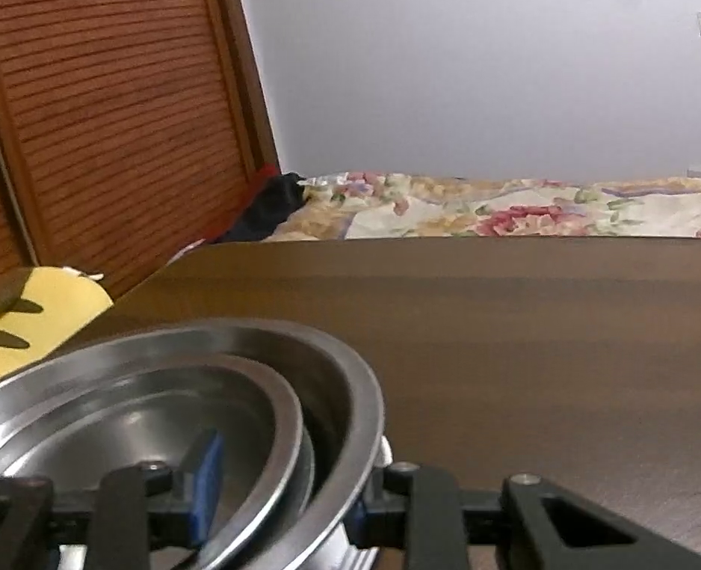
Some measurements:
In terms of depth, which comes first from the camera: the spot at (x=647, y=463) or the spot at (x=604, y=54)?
The spot at (x=647, y=463)
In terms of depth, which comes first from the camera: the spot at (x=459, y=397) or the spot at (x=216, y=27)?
The spot at (x=459, y=397)
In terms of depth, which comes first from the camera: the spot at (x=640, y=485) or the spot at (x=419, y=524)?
The spot at (x=419, y=524)
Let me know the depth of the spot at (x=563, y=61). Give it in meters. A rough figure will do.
About 1.78 m
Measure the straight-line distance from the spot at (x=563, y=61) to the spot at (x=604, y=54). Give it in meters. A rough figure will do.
About 0.16 m
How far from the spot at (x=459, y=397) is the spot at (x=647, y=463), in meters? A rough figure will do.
About 0.10 m
